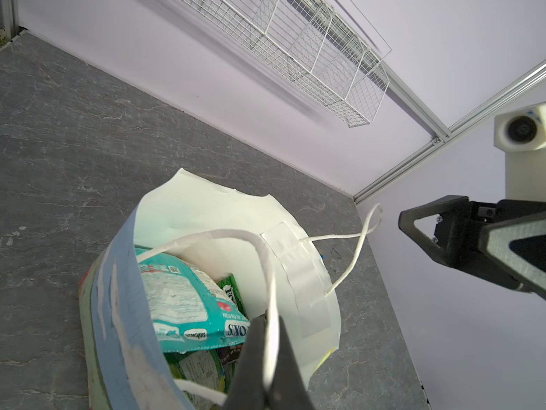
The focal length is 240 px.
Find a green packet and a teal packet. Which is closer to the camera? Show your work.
Green packet: at (228, 283), depth: about 30.6 cm
Teal packet: at (198, 319), depth: about 21.5 cm
Compare the depths: 21.5 < 30.6
Closer to the camera: teal packet
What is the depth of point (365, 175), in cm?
96.6
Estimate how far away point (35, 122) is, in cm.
40.8
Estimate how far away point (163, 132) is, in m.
0.57
